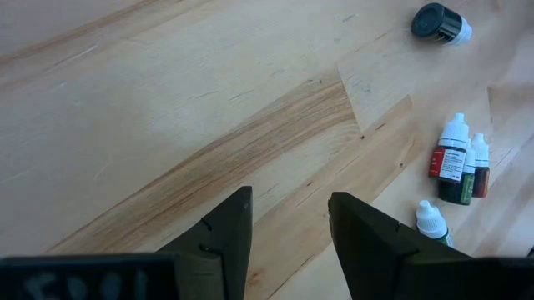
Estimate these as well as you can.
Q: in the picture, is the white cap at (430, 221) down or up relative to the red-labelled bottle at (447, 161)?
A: down
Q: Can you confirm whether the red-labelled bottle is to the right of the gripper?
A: yes
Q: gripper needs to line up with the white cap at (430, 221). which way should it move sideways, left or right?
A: right
